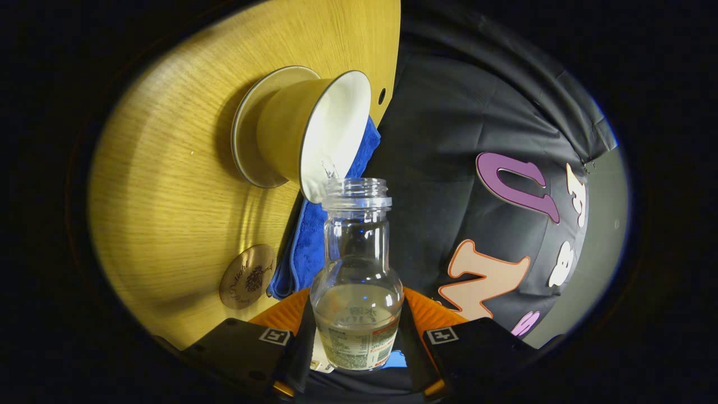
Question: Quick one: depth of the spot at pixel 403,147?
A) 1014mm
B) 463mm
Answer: B)

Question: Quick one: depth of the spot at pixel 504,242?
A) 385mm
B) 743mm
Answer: A)

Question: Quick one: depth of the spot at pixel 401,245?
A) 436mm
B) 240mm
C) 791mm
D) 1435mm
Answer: A)

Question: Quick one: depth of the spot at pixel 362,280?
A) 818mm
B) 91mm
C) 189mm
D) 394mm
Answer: B)

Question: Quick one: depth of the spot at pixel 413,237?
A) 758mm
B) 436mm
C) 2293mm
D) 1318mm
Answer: B)

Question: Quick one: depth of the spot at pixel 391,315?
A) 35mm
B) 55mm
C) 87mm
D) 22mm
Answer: C)

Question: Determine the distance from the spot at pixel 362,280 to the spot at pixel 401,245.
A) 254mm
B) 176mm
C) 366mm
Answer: C)

